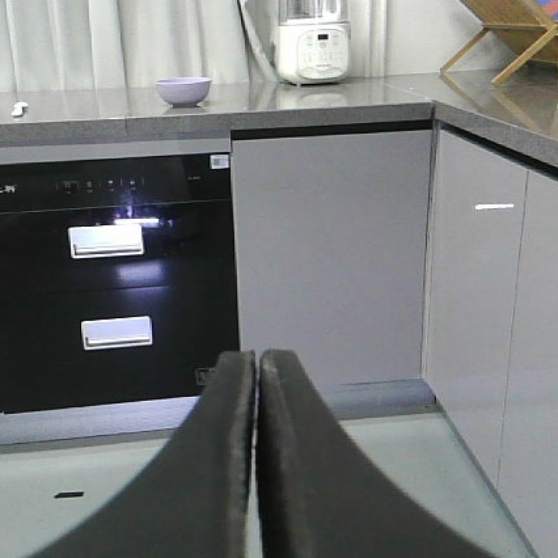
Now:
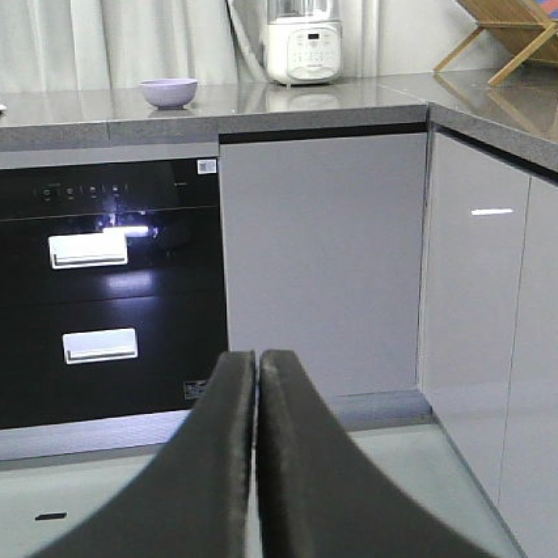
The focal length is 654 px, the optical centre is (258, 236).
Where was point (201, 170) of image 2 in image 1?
[213, 165]
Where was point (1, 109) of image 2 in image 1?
[24, 106]
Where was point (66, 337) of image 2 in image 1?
[84, 324]
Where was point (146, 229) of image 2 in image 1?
[157, 221]
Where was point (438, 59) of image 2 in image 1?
[444, 59]
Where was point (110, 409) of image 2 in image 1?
[125, 394]
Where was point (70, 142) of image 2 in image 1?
[89, 137]
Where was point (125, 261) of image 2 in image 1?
[141, 251]
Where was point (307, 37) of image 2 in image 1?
[316, 38]
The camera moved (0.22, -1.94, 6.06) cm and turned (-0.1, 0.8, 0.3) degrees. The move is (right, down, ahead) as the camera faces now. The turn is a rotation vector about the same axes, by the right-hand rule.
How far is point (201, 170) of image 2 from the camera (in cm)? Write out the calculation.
Same point in image 1: (213, 165)
Lens distortion: small
Corrected for the turn = (213, 165) rotated by (0.1, -0.8, -0.3) degrees = (203, 164)
Parallax in y = 164 - 170 = -6 px, too small to triangulate
Depth by eye: about 140.9 cm
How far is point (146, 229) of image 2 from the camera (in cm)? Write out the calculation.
Same point in image 1: (157, 221)
Lens distortion: small
Corrected for the turn = (157, 221) rotated by (0.1, -0.8, -0.3) degrees = (148, 220)
Parallax in y = 220 - 229 = -9 px, too small to triangulate
Depth by eye: about 143.9 cm
